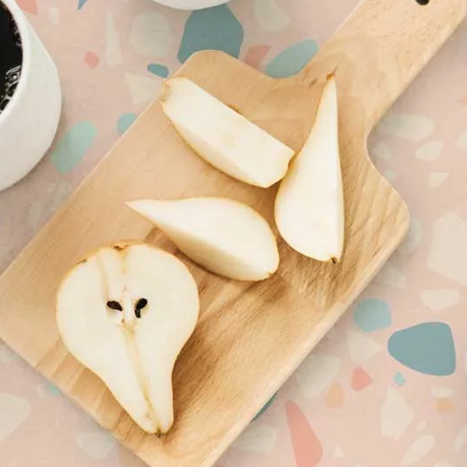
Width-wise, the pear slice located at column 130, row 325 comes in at 0.064 m.
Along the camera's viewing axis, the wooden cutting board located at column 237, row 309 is 0.745 m out.
